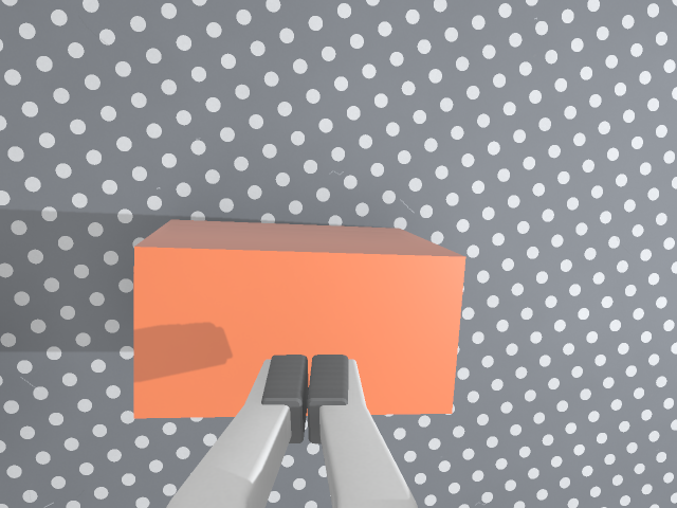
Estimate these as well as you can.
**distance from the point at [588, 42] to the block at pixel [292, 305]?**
17.9 cm

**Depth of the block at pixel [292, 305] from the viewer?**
16.3 cm

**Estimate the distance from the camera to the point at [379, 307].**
16.8 cm

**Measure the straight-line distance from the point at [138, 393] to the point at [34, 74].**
13.1 cm

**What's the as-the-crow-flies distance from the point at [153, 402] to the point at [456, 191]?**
14.9 cm

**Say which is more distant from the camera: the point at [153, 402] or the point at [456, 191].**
the point at [456, 191]

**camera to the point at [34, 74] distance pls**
21.3 cm

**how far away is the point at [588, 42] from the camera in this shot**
24.4 cm

